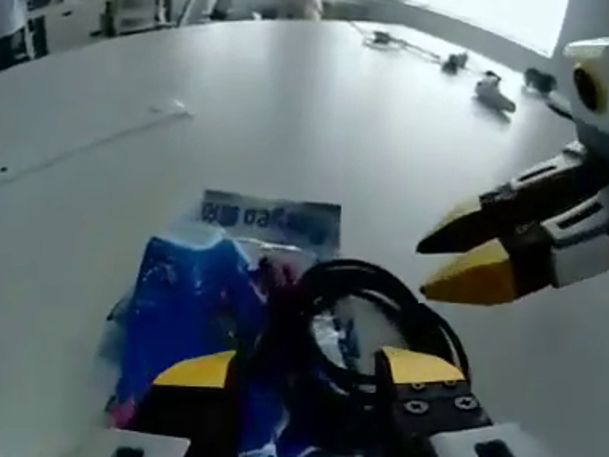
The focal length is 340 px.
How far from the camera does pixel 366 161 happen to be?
346 millimetres

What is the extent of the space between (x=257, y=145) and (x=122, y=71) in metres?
0.353

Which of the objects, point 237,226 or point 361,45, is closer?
point 237,226

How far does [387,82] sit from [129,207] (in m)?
0.520

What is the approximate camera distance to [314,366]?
0.474 feet

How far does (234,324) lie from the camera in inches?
5.81

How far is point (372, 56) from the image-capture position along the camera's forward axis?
743mm

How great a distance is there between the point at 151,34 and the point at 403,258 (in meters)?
0.844

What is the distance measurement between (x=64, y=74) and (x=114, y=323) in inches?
22.59

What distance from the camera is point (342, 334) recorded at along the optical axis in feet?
0.584

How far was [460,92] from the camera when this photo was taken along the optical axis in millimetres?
652

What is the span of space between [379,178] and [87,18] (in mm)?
3014

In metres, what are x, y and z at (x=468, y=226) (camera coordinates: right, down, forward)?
(0.094, 0.000, 0.179)

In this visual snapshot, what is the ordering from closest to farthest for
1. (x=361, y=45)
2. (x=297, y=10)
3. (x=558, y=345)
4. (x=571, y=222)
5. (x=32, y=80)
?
1. (x=571, y=222)
2. (x=558, y=345)
3. (x=32, y=80)
4. (x=361, y=45)
5. (x=297, y=10)

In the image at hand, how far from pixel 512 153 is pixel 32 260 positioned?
59.1 centimetres

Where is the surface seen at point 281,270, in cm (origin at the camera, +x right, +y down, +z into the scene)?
(-1.1, 2.0, 16.6)

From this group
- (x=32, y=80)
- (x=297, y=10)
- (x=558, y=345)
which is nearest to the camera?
(x=558, y=345)

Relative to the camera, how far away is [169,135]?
331mm

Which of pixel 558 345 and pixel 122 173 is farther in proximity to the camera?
pixel 122 173

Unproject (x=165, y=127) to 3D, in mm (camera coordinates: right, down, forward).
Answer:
(-154, -111, 344)

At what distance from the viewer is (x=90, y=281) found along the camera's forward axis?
187mm

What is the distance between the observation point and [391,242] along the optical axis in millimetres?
257

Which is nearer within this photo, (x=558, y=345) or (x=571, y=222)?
(x=571, y=222)
